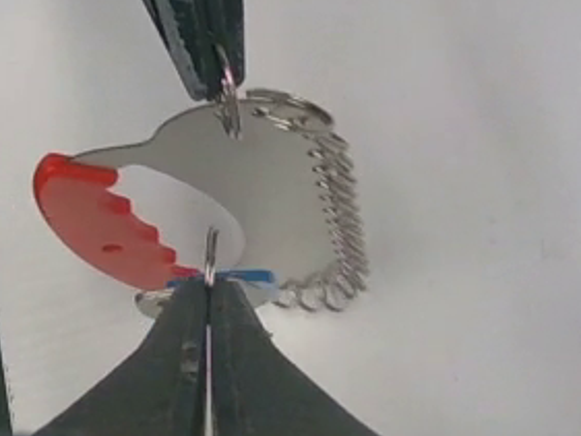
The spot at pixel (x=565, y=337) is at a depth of 33.2 centimeters.
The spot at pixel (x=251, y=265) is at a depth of 25.1 centimeters.
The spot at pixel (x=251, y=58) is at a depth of 36.6 centimeters.
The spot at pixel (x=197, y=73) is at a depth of 17.3 centimeters.
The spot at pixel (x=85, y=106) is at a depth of 35.0 centimeters.
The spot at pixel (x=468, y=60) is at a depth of 37.4 centimeters.
